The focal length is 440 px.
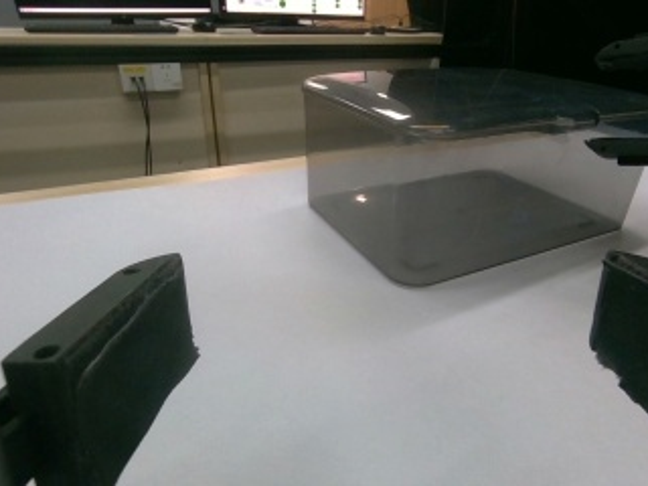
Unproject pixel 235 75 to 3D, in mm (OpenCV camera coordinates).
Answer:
(-291, -558, 1484)

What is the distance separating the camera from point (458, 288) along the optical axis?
0.274 meters

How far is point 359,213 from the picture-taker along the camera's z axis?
302 mm

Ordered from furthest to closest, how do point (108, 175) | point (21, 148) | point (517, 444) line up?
point (108, 175) → point (21, 148) → point (517, 444)

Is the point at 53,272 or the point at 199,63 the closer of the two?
the point at 53,272

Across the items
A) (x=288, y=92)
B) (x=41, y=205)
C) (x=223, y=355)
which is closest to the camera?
(x=223, y=355)

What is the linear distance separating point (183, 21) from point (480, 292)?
1.724 m

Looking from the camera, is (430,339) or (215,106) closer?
(430,339)

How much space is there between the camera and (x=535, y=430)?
7.18 inches

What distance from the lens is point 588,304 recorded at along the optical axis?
0.851 feet

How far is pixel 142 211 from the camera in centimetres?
37.3

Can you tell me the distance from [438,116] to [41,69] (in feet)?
4.413

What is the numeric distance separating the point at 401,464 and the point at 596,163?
0.241 metres

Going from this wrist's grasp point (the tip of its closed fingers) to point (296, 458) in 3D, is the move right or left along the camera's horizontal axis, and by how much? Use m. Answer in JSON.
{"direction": "left", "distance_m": 0.026}

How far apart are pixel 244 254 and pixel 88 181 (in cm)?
129.5

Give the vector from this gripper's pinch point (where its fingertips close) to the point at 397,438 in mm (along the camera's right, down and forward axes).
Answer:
(15, 74, 68)

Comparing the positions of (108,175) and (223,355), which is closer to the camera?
(223,355)

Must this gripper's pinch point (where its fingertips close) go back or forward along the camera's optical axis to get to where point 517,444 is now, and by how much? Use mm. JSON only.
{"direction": "forward", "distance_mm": 63}

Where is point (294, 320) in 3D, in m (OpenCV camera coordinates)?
(-0.016, 0.044, 0.247)

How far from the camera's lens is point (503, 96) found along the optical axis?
0.958 feet

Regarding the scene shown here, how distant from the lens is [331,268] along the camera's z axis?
11.63 inches

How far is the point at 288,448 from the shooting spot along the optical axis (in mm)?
177

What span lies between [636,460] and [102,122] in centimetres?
148.0

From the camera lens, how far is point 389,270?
28.0 cm

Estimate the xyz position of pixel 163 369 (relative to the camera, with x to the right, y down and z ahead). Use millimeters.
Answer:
(-29, 23, 82)

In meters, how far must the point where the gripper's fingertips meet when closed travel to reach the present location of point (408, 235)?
0.150

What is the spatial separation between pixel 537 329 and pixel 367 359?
0.329ft
